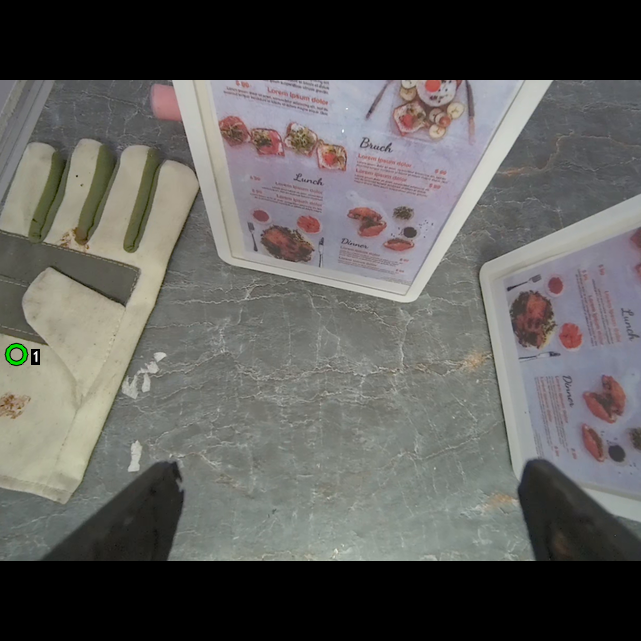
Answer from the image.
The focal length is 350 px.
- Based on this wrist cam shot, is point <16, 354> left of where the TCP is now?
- yes
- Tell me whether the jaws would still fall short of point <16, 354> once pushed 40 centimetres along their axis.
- no
